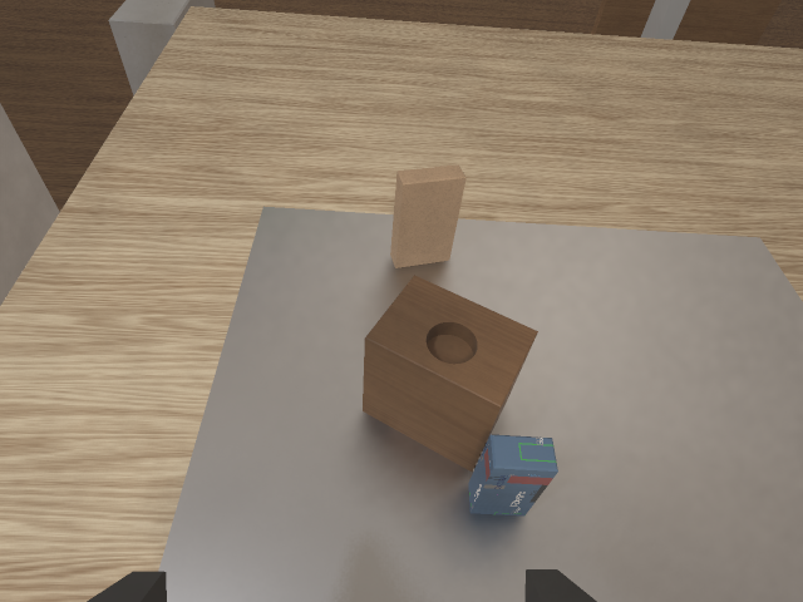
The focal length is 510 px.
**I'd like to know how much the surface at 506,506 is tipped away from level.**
approx. 90 deg

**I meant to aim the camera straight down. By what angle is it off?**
approx. 41 deg

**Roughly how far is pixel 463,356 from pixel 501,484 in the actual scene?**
approx. 0.053 m

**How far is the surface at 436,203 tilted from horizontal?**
approx. 90 deg

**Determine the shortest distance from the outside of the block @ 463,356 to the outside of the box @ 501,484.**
approx. 0.006 m

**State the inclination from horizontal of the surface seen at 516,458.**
approx. 0 deg

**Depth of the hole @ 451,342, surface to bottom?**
approx. 0.009 m

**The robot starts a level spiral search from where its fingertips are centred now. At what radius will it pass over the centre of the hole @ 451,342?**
approx. 0.105 m

